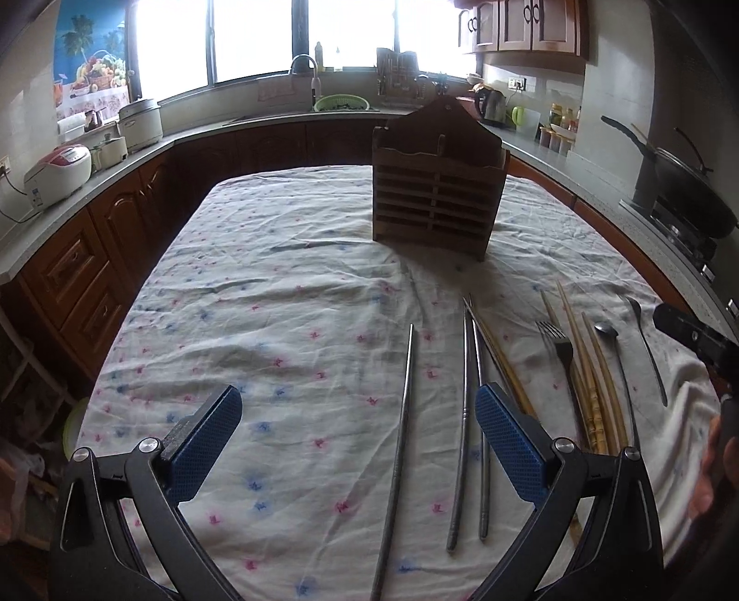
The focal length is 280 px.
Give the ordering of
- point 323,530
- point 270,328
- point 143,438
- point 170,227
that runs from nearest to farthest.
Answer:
point 323,530 < point 143,438 < point 270,328 < point 170,227

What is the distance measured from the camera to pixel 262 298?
0.878 feet

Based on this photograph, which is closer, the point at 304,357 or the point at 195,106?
the point at 304,357

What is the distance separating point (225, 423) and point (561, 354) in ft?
0.845

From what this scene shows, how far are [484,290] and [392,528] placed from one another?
240mm

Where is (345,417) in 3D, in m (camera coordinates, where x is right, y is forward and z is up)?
(-0.007, 0.183, -0.077)

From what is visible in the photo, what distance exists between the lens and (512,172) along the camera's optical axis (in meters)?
0.797

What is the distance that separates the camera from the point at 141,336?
0.748 ft

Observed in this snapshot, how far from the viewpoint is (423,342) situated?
0.760 ft

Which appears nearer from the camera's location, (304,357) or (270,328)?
(304,357)

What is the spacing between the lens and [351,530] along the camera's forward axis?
12.6cm

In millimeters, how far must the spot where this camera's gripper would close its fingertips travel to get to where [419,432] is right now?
80

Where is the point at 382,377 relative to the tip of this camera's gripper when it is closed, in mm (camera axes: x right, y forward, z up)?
(20, 77, -20)

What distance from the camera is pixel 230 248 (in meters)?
0.338

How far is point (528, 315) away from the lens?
254mm

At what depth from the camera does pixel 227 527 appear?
12.0cm

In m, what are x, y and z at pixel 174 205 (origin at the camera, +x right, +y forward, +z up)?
(-0.936, 1.201, 0.504)

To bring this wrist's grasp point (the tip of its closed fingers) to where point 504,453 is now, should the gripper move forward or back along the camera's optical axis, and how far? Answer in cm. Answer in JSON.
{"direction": "back", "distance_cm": 5.3}

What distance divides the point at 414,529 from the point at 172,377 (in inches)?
8.36

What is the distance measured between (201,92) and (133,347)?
6.672 ft

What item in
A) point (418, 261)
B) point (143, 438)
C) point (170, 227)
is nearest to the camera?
point (143, 438)

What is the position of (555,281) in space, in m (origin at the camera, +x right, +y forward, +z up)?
(0.252, 0.296, 0.027)

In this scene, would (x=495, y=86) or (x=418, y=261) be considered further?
(x=495, y=86)

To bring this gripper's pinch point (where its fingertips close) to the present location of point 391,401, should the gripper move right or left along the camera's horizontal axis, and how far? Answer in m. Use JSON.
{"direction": "right", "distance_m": 0.026}

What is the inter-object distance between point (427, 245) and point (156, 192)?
1.306m

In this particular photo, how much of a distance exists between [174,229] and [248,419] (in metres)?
1.432

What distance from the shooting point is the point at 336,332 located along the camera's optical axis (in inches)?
9.39
